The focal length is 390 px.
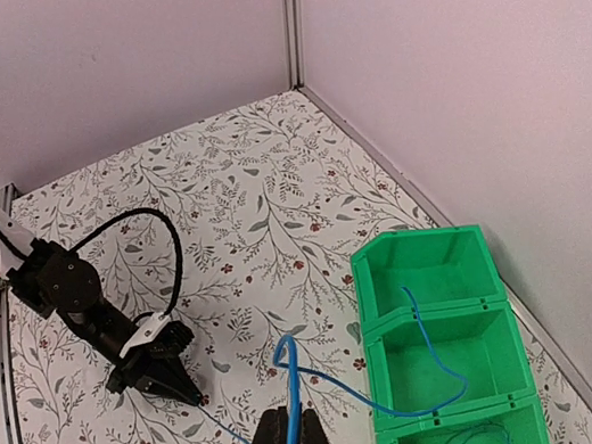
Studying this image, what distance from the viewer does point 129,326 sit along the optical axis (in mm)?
408

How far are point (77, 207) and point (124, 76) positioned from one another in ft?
0.955

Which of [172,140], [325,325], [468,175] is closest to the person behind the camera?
[325,325]

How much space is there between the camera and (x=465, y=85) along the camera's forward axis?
46.7 centimetres

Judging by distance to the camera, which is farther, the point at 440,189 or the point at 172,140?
the point at 172,140

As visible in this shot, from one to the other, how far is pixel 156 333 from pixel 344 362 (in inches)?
9.26

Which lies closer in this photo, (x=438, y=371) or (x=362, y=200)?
(x=438, y=371)

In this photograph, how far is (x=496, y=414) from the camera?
1.087ft

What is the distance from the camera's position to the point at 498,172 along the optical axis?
476 millimetres

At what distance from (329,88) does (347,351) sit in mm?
570

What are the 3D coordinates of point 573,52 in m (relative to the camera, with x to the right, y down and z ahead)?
(0.285, -0.173, 0.303)

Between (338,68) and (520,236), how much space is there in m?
0.482

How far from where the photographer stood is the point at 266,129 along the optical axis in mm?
784

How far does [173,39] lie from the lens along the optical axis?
0.722 m

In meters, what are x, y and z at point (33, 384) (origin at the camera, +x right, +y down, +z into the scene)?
(-0.378, 0.234, 0.437)

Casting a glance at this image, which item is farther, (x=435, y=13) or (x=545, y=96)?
(x=435, y=13)

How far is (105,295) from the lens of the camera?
0.537 metres

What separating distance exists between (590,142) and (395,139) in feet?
1.241

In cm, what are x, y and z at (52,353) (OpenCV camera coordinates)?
(-35.6, 19.3, 47.1)

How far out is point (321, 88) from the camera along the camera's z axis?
0.848 metres

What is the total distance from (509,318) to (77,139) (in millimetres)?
872

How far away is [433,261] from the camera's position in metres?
0.535

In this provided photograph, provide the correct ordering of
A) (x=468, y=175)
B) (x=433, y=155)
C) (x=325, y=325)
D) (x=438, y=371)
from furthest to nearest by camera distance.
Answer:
(x=433, y=155), (x=468, y=175), (x=325, y=325), (x=438, y=371)
